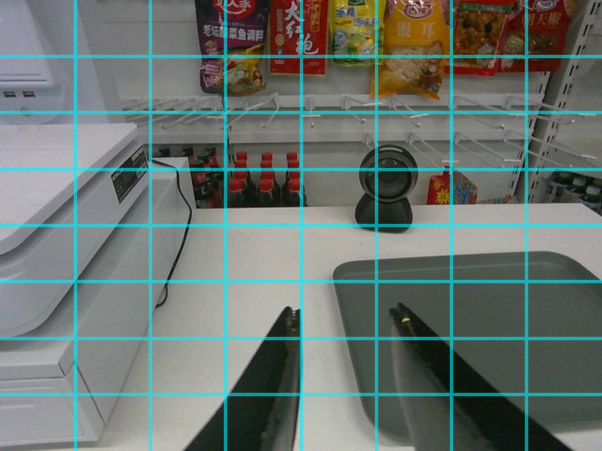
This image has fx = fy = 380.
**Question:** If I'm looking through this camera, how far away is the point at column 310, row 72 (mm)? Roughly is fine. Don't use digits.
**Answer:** nine hundred fifty-five millimetres

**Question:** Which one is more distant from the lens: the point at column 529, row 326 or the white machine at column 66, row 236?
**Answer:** the point at column 529, row 326

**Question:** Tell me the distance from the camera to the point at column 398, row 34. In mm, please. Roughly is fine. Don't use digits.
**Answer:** nine hundred ten millimetres

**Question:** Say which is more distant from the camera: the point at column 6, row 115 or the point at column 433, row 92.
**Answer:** the point at column 433, row 92

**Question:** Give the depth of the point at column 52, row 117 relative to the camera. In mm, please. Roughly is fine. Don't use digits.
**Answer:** five hundred three millimetres

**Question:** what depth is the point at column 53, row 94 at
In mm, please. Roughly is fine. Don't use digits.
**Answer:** four hundred eighty-seven millimetres

